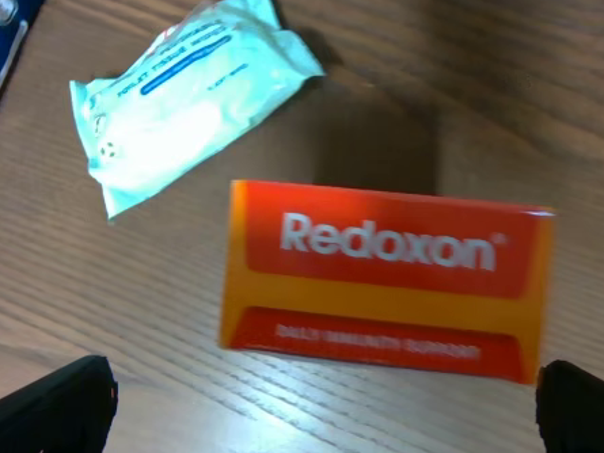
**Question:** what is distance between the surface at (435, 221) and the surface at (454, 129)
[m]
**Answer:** ~0.158 metres

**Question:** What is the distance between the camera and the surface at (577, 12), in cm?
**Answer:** ~22.5 centimetres

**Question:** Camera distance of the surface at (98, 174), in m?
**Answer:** ~0.220 metres

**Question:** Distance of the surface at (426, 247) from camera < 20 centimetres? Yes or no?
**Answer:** yes

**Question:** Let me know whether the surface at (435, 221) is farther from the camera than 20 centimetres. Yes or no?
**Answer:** no

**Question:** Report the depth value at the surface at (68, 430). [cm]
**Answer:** ~8.4 centimetres

